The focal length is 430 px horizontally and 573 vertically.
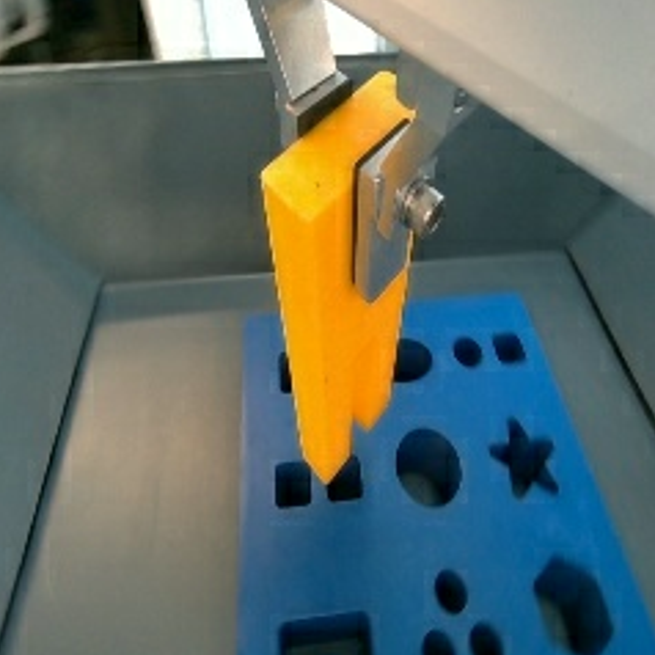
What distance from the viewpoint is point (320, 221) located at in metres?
0.13

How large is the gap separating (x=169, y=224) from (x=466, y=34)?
0.38 meters

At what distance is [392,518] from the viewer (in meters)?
0.27

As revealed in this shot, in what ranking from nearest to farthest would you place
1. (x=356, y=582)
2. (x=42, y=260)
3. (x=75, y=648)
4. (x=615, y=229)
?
1. (x=356, y=582)
2. (x=75, y=648)
3. (x=42, y=260)
4. (x=615, y=229)

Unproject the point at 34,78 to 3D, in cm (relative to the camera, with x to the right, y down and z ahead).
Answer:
(-23.2, -14.8, 33.7)

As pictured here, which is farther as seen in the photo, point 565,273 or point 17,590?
point 565,273

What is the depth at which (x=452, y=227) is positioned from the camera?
1.430 feet

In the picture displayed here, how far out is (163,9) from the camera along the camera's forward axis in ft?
1.22

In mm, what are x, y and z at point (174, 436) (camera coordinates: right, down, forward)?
(-123, 66, 345)

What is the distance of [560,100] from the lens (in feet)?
0.21

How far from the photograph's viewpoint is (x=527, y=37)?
6.5 cm

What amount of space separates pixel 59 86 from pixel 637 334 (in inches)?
20.33

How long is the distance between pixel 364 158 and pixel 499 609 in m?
0.21

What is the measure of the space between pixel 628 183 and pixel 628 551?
0.33 m

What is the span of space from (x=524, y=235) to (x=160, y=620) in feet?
1.37

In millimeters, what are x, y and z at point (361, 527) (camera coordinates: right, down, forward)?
(21, 92, 262)

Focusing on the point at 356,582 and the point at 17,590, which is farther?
the point at 17,590

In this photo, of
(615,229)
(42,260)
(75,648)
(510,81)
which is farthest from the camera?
(615,229)

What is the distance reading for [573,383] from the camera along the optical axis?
37.7 cm

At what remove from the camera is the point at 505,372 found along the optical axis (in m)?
0.32

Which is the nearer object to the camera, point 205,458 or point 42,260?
point 205,458

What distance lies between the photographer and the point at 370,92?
14.0 cm

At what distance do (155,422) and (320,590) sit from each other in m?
0.18
